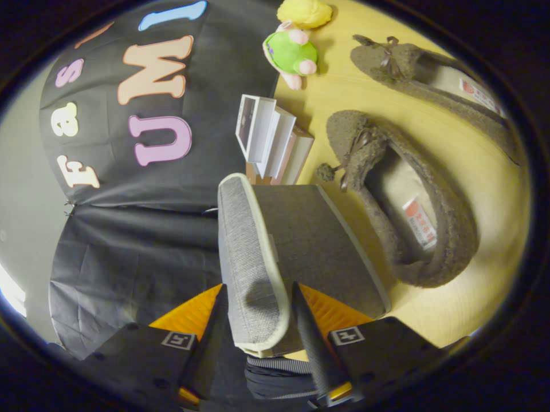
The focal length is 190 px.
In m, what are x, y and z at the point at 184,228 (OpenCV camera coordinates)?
(-0.517, 0.147, 0.986)

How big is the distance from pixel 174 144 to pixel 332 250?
91.3cm

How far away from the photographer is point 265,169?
430 mm

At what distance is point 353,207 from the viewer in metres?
0.267

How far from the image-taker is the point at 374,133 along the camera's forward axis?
138mm

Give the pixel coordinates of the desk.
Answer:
[463, 171]

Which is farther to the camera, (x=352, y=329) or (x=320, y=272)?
(x=320, y=272)

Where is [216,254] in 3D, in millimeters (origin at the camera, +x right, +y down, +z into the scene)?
(-314, 299, 947)

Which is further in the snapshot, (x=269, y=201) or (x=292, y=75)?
(x=292, y=75)

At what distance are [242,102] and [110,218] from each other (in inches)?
41.64

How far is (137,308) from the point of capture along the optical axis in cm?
55.7

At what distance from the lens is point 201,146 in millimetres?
849

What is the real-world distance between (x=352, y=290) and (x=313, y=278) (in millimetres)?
50

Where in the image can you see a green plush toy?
(291,55)

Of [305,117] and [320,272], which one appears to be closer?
[320,272]

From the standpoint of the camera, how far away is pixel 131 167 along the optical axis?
80.6 centimetres

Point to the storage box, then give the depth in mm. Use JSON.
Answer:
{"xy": [313, 246], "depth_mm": 222}

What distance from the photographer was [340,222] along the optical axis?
26.6cm

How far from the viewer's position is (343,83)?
0.834ft

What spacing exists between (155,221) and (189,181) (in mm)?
343
